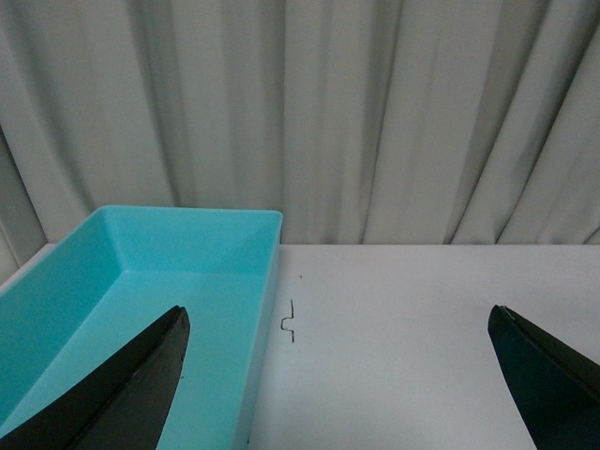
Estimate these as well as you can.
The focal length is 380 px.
Operator: The teal bin near (x=141, y=253) is how far from the camera?
(1) 0.52 metres
(2) 0.33 metres
Robot: (1)
Operator: What is the depth value of the surface at (x=572, y=131)?
(1) 0.48 metres
(2) 0.26 metres
Robot: (1)
Operator: Say the depth of the surface at (x=429, y=28).
(1) 0.23 metres
(2) 0.41 metres
Robot: (2)
